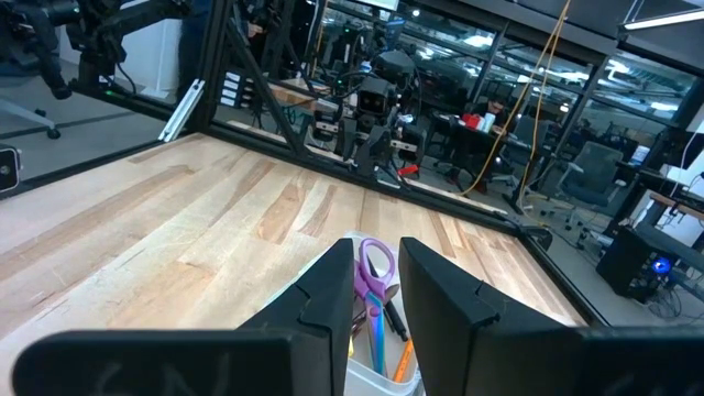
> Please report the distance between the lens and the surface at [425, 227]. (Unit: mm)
636mm.
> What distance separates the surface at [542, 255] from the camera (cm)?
64.6cm.
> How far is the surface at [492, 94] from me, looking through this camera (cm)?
412.5cm.
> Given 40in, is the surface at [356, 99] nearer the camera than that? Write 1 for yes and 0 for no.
1
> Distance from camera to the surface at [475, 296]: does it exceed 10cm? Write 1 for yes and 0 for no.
0
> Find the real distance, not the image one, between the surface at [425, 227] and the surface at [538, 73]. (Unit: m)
4.207m.
